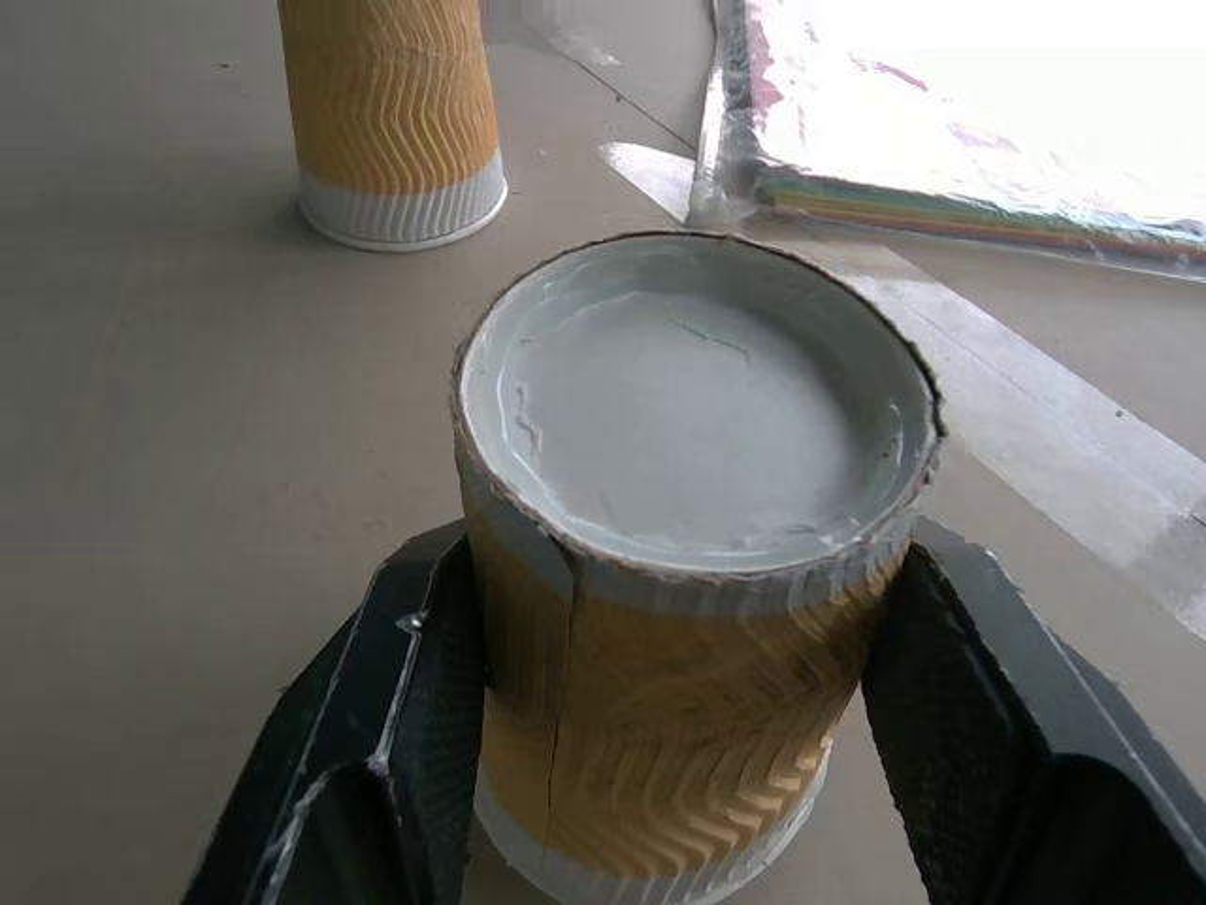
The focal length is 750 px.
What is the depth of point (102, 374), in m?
0.197
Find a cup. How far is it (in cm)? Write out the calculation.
Pixel: (701, 432)
Endpoints: (479, 579), (903, 555)
Apparent size = √((903 − 479)² + (579 − 555)²) = 425 px
Actual size ≈ 4.5 cm
Depth = focal length × actual size ÷ apparent size = 750 × 4.5 ÷ 425 = 7.9 cm
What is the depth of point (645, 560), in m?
0.068
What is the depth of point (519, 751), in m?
0.092
